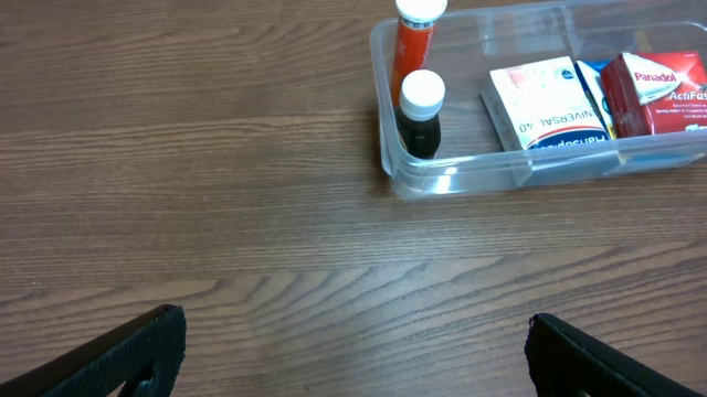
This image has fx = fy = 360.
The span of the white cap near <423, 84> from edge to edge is 3 centimeters.
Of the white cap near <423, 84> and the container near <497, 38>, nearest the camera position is the white cap.
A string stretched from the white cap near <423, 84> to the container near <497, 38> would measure 12 centimeters.
